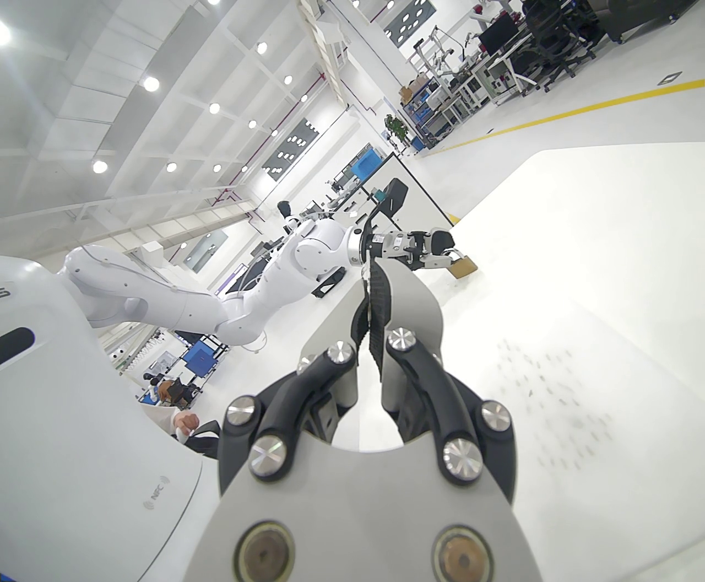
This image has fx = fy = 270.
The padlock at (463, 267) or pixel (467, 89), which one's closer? The padlock at (463, 267)
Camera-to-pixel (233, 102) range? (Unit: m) 4.81 metres
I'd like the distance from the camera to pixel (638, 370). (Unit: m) 0.19 metres
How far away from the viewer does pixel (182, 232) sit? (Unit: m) 5.52 metres
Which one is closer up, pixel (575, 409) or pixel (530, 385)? Pixel (575, 409)
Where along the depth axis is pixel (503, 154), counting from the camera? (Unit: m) 3.01 metres
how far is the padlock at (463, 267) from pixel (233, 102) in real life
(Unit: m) 6.04 metres
